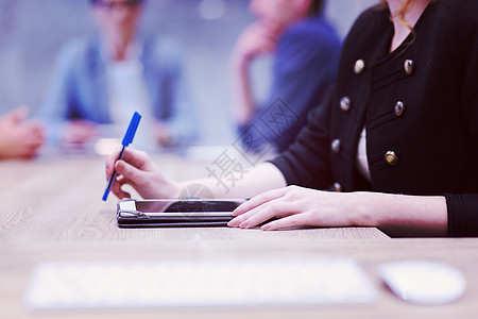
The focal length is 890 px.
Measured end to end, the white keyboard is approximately 322 mm.
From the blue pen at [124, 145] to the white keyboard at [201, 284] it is 355 mm.
